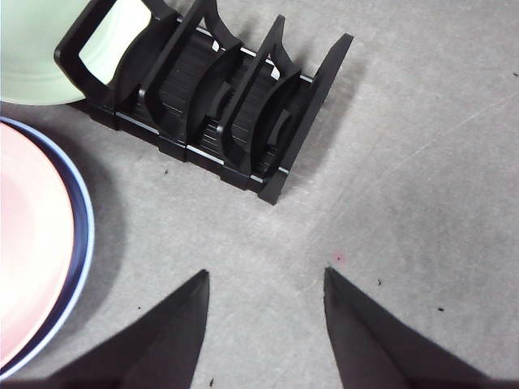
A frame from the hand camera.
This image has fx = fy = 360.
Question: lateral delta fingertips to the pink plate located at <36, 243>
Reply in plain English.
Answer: The off-center distance of the pink plate located at <36, 243> from the gripper centerline is 174 millimeters to the left.

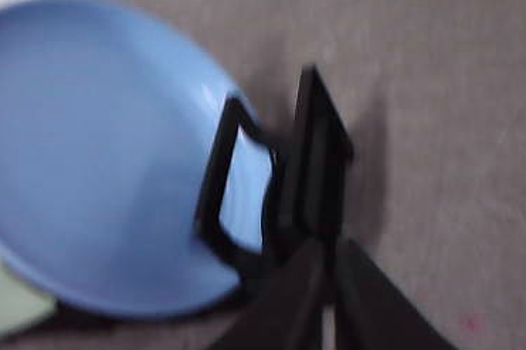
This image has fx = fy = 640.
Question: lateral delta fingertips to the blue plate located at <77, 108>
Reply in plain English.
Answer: The off-center distance of the blue plate located at <77, 108> from the gripper centerline is 143 millimeters to the left.

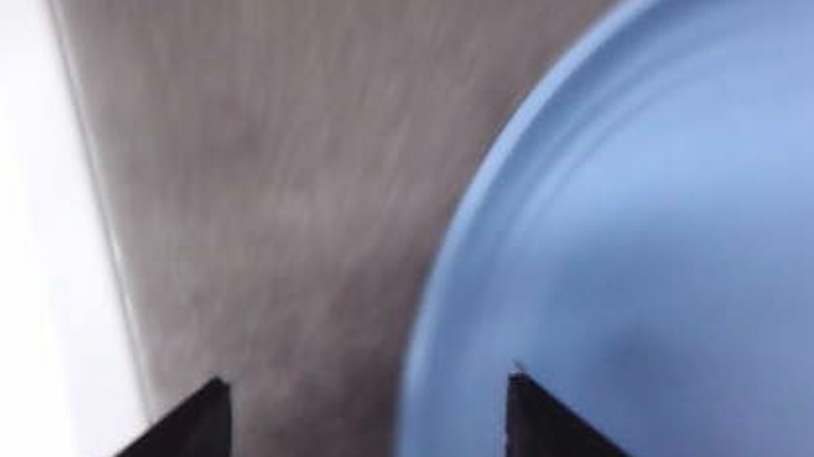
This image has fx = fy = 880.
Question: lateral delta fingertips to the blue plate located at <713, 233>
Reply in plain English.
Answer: The off-center distance of the blue plate located at <713, 233> from the gripper centerline is 68 millimeters to the right.

